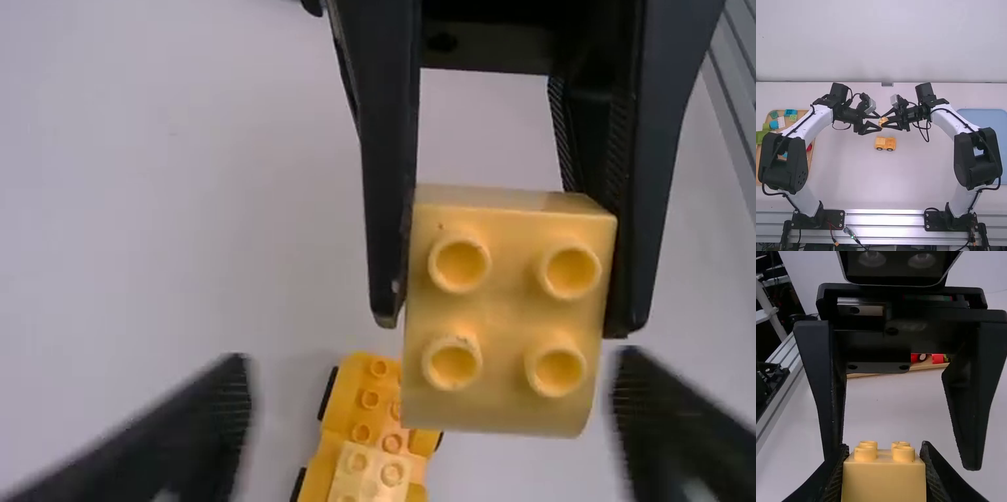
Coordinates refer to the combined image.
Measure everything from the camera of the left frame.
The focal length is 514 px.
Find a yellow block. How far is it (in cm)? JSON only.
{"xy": [511, 313], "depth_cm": 8.0}
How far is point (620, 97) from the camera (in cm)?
8.5
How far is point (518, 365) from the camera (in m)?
0.082
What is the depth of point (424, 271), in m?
0.080
